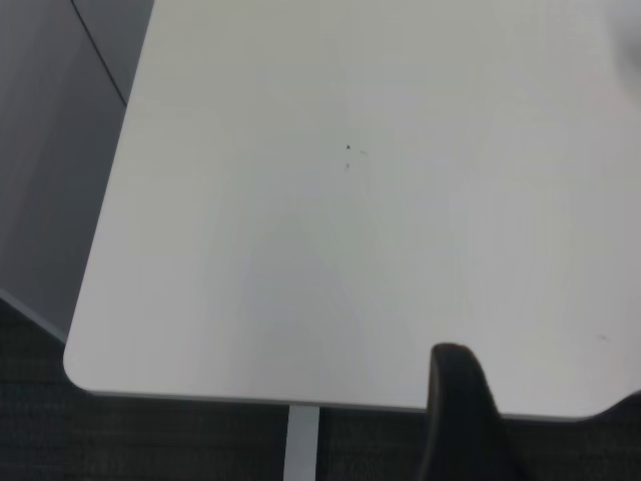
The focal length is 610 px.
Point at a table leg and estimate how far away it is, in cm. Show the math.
Location: (301, 446)
Edge pixels: (286, 442), (316, 444)
Span in pixels = √((316 − 286)² + (444 − 442)²) = 30 px
True span ≈ 6.3 cm
Depth = focal length × true span ÷ span in pixels = 610 × 6.3 ÷ 30 = 128.1 cm
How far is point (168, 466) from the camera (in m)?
1.305
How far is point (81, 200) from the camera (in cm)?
103.8
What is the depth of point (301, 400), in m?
0.471
